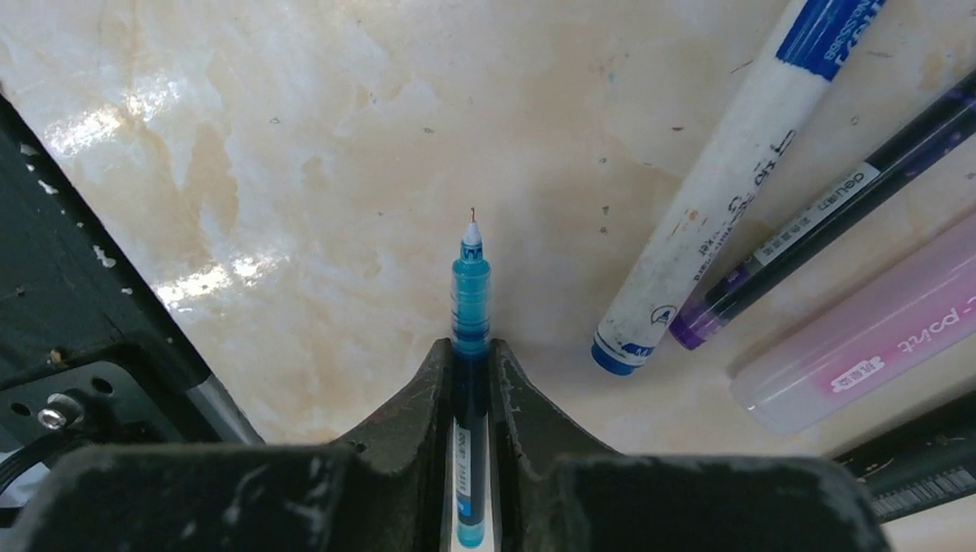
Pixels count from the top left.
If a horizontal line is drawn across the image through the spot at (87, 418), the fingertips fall above it.
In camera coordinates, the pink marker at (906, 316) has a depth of 115 mm.
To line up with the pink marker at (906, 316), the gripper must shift right.
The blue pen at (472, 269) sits 38 mm from the gripper's fingertips.
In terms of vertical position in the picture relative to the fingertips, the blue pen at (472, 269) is further up.
